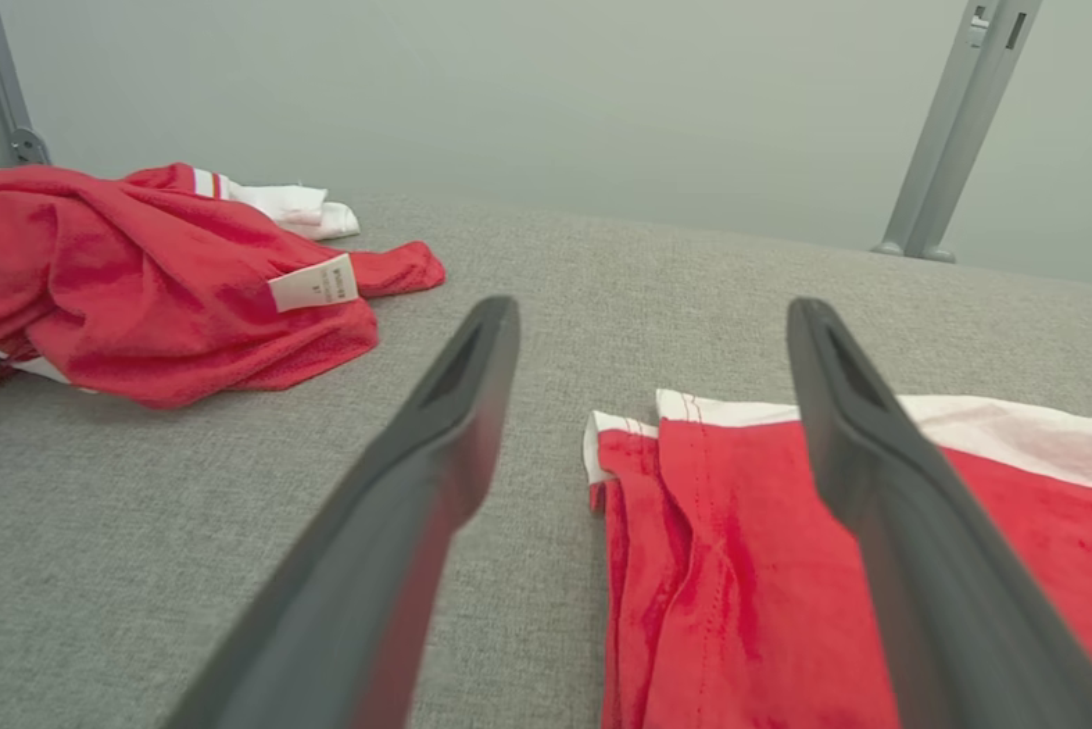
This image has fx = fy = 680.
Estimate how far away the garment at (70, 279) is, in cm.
23.8
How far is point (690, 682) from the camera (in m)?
0.163
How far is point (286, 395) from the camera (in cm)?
26.5
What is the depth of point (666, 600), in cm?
18.4
